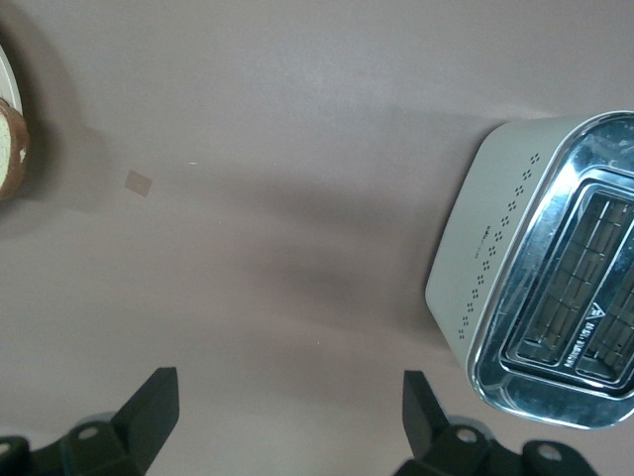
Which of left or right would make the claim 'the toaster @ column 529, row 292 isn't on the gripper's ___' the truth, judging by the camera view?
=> Left.
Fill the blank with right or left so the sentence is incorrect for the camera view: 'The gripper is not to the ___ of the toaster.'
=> Left.
